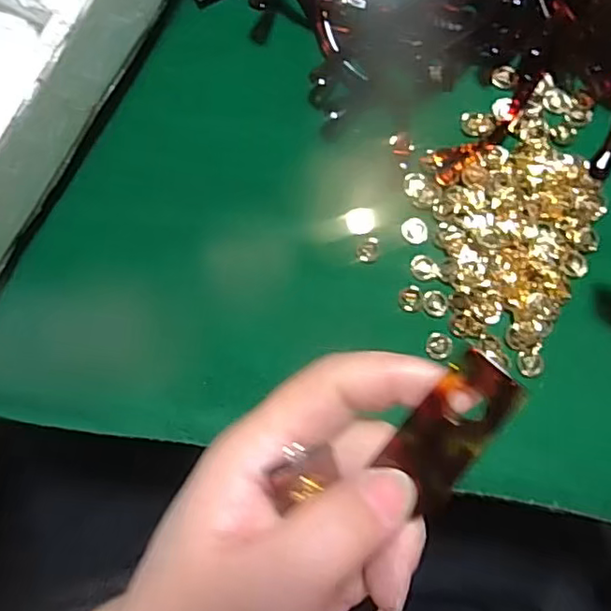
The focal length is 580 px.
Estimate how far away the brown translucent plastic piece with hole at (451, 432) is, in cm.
16.1
